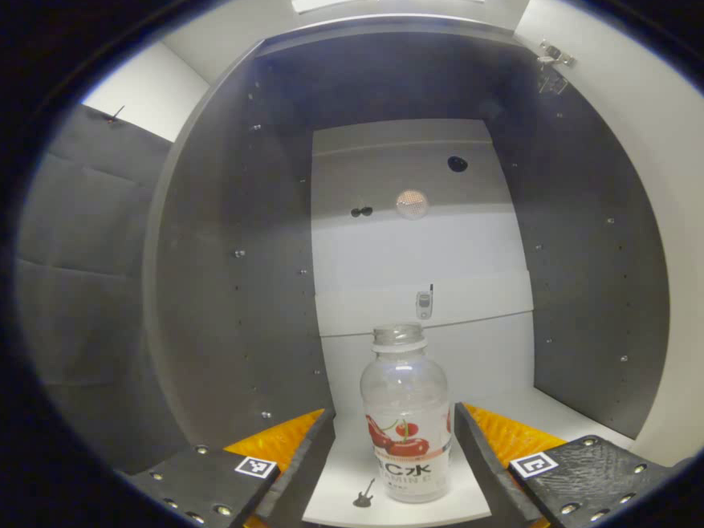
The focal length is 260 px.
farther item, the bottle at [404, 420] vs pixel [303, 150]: Pixel [303, 150]
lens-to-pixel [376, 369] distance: 16.0 cm
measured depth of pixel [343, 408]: 38.4 cm
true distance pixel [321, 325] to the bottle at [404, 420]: 28.5 cm
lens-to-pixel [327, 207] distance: 44.8 cm
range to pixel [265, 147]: 27.6 cm
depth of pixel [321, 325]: 41.1 cm
